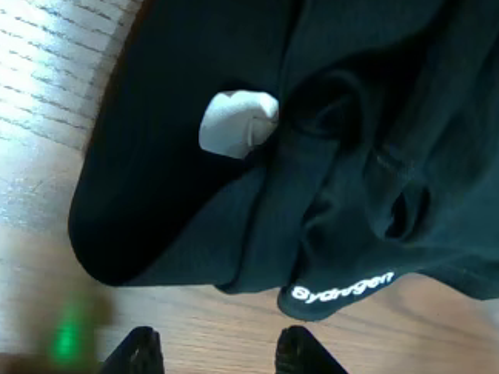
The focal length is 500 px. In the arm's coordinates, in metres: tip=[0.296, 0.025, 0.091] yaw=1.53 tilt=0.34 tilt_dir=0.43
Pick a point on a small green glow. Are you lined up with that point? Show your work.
Small green glow: at (66, 345)
Where the gripper would land: (174, 81)
Gap right in the picture ≈ -0.072 m
Gap up in the picture ≈ -0.186 m
Picture right, in the arm's axes = (cos(yaw), sin(yaw)) = (cos(1.53), sin(1.53)) = (0.041, 0.999)
Picture up, in the arm's axes = (-sin(yaw), cos(yaw)) = (-0.999, 0.041)
Move = gap right * picture right + gap up * picture up = -0.072 * (0.041, 0.999) + (-0.186) * (-0.999, 0.041) = (0.183, -0.080) m
Goal = tip + move = (0.296, 0.025) + (0.183, -0.080) = (0.479, -0.055) m
Distance to move = sqrt(0.183^2 + (-0.080)^2) = 0.200 m
Lined up (within 0.02 m)? 0.200 >= 0.02, so no
